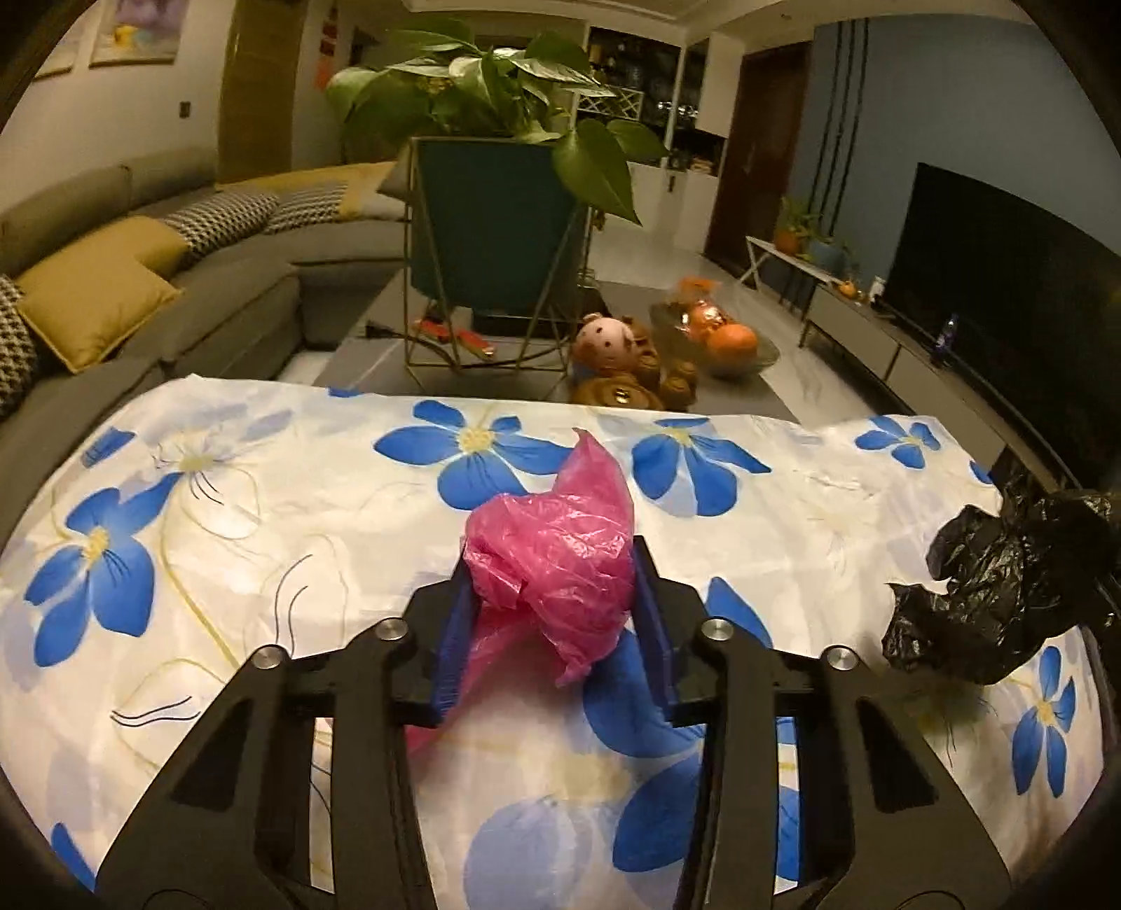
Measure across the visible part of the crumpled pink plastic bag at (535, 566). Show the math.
Physical size: about 4.2 cm
Opposite edges: (462, 563), (633, 570)
Apparent size = sqrt((633 - 462)^2 + (570 - 563)^2) = 171 px
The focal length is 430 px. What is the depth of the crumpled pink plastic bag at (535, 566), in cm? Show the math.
Depth = focal length * physical size / apparent size = 430 * 4.2 / 171 = 10.6 cm
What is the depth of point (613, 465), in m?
0.132
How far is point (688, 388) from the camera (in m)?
0.513
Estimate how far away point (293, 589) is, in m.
0.114
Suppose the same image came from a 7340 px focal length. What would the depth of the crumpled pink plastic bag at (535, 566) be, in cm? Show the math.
Depth = focal length * physical size / apparent size = 7340 * 4.2 / 171 = 180.3 cm
